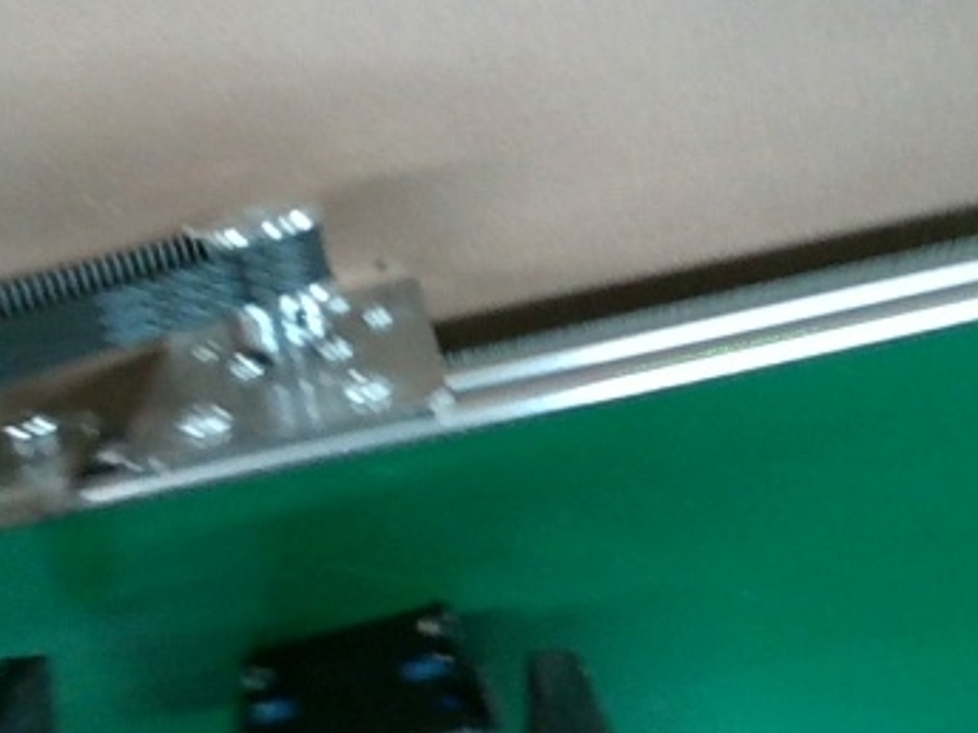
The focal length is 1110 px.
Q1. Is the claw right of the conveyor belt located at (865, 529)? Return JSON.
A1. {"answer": false}

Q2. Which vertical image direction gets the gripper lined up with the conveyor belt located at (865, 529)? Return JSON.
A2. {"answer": "up"}

